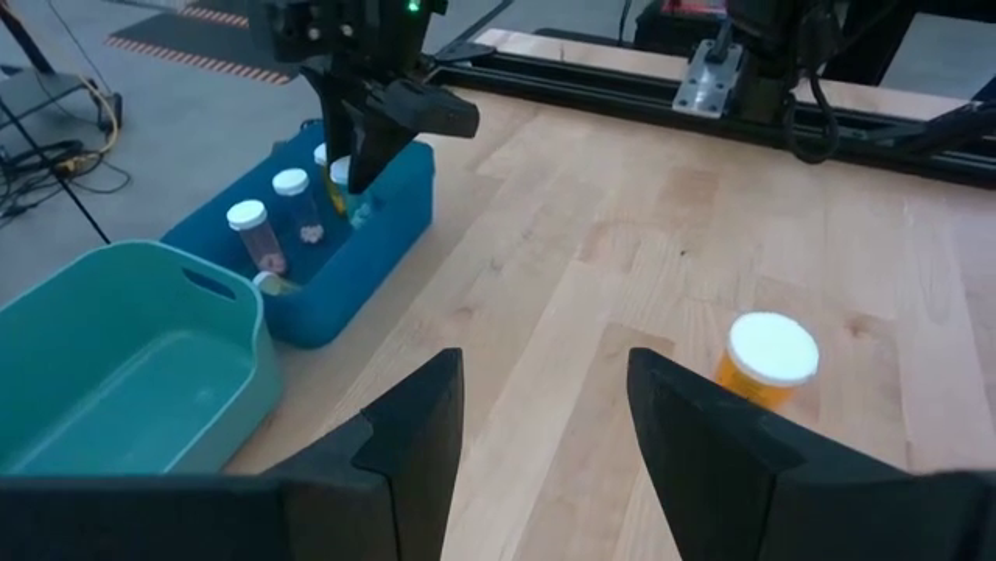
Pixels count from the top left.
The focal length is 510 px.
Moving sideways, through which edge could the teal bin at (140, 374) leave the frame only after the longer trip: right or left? right
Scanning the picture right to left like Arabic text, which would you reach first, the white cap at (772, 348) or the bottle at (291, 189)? the white cap
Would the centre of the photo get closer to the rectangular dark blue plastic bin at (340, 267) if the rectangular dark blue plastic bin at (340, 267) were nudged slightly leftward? no
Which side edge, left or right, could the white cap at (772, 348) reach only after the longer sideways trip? left
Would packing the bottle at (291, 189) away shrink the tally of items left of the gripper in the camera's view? yes
